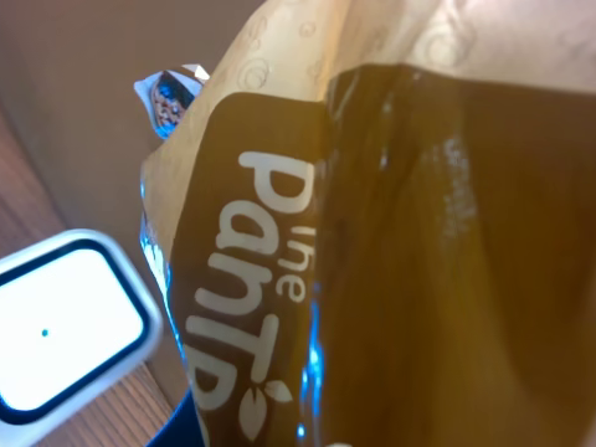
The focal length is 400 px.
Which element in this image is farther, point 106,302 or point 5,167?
point 5,167

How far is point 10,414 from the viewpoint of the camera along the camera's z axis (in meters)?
0.19

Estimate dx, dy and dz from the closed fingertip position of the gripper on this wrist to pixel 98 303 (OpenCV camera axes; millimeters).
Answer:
(-113, 12, 134)

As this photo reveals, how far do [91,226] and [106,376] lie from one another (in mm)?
151

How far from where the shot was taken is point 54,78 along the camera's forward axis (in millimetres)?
319

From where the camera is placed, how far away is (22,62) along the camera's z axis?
12.96 inches

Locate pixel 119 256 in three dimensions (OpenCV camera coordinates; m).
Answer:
(-0.110, 0.020, 0.245)

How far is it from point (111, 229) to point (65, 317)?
0.12 meters

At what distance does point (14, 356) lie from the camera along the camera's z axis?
19.5cm

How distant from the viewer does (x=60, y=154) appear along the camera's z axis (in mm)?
328

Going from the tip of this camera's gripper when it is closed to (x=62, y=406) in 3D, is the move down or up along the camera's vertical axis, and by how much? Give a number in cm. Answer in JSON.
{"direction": "down", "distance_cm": 5.9}

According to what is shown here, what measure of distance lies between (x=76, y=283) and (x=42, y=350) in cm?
3.8

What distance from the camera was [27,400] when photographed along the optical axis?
0.19 meters

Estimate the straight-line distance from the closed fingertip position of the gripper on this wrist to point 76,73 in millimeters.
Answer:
311

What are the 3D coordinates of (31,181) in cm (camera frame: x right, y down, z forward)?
(-21.3, -3.3, 31.6)

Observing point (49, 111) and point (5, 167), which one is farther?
point (49, 111)

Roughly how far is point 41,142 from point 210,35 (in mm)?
180

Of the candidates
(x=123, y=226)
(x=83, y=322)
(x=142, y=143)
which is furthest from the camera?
(x=123, y=226)

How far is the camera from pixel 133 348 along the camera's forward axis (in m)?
0.23

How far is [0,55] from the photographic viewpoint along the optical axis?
1.079ft

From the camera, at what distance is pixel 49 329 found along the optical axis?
0.21 meters

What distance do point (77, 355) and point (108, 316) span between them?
0.085ft

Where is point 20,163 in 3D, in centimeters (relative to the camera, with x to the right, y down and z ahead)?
(-22.2, -4.8, 31.5)

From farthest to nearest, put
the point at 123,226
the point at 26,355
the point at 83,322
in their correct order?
the point at 123,226 → the point at 83,322 → the point at 26,355

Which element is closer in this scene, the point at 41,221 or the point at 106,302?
the point at 106,302

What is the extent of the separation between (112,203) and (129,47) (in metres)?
0.12
